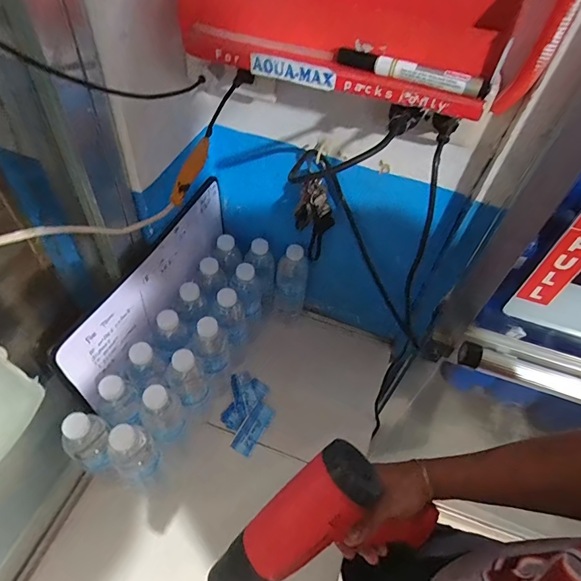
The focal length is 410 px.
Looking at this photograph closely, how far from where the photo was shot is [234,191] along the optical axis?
73.9 centimetres

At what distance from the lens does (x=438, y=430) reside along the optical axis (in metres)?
1.75

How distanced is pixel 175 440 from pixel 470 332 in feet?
1.76

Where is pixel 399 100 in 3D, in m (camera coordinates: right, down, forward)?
(0.103, -0.181, 0.389)

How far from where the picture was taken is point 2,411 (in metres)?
0.45

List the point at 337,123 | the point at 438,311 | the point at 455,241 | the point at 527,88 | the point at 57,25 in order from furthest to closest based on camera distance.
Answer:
the point at 438,311 > the point at 455,241 > the point at 337,123 > the point at 527,88 > the point at 57,25

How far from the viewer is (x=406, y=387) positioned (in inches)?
70.36

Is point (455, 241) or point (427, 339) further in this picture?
point (427, 339)

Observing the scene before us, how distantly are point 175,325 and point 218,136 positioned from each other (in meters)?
0.32

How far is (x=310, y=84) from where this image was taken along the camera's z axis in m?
0.41

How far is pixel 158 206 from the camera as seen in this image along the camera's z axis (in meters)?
0.57

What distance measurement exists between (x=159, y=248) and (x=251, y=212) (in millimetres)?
195

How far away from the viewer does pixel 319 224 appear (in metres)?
0.69

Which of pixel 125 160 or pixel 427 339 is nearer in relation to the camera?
pixel 125 160

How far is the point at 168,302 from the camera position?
650mm

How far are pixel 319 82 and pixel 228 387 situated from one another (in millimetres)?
571

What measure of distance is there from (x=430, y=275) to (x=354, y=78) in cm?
40.0

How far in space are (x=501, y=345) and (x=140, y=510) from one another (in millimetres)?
660

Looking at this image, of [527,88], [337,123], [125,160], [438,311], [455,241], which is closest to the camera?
[527,88]

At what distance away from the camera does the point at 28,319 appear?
2.581ft

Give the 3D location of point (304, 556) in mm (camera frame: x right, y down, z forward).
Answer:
(14, 268, 411)

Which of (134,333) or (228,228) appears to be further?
(228,228)

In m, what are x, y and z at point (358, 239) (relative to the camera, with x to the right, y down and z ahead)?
(0.117, -0.087, 0.705)
